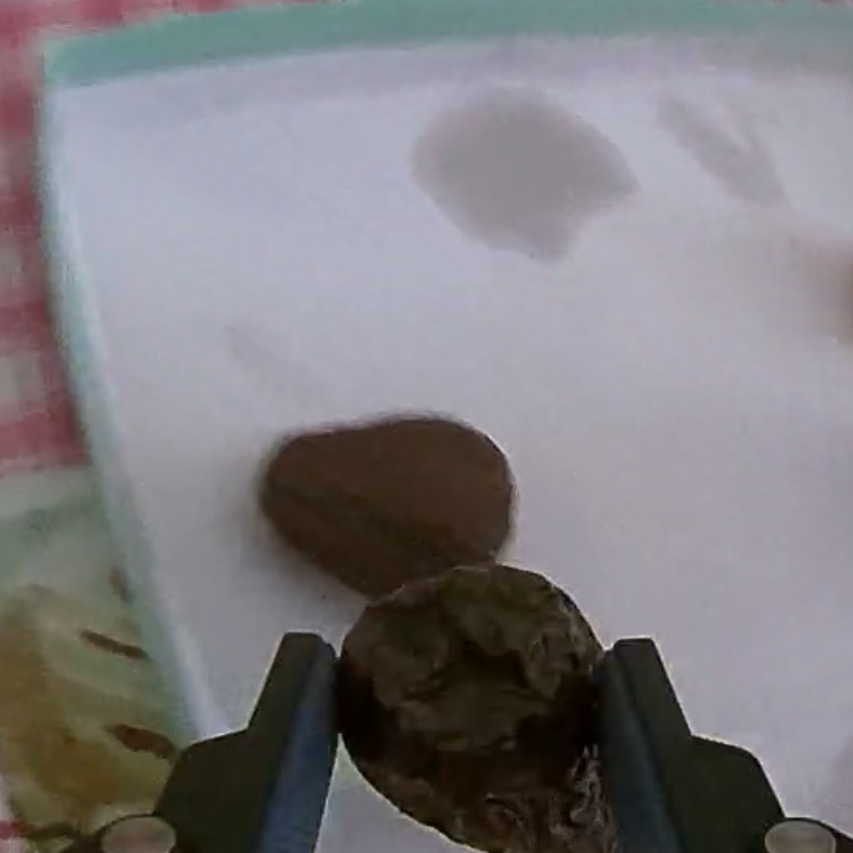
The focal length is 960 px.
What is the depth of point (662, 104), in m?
0.258
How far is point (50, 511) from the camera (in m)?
0.169
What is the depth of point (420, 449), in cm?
16.5
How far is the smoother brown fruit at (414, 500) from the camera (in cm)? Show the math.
Physical span: about 4.3 cm
Edge pixels: (271, 528), (513, 482)
Span in the image = sqrt((513 - 271)^2 + (528 - 482)^2) = 246 px
Distance from the camera = focal length * physical span / span in the image = 960 * 4.3 / 246 = 16.8 cm
